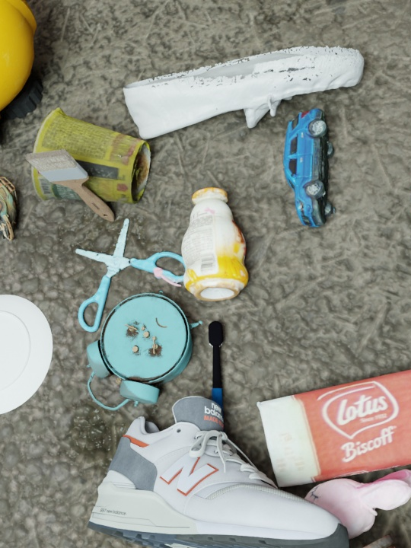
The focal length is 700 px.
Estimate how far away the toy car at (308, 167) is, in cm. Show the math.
Edges: (310, 109), (312, 227)
Actual size parallel to the image plane ≈ 11.7 cm
Size in the image = √((312 - 310)² + (227 - 109)²) = 118 px
Depth = focal length × actual size / size in the image = 700 × 11.7 / 118 = 69.4 cm
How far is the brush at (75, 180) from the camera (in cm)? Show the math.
Edges: (27, 154), (114, 220)
Actual size parallel to the image plane ≈ 11.2 cm
Size in the image = √((114 - 27)² + (220 - 154)²) = 109 px
Depth = focal length × actual size / size in the image = 700 × 11.2 / 109 = 71.9 cm
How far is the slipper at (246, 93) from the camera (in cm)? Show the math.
Edges: (132, 119), (363, 67)
Actual size parallel to the image plane ≈ 24.9 cm
Size in the image = √((363 - 132)² + (119 - 67)²) = 237 px
Depth = focal length × actual size / size in the image = 700 × 24.9 / 237 = 73.5 cm
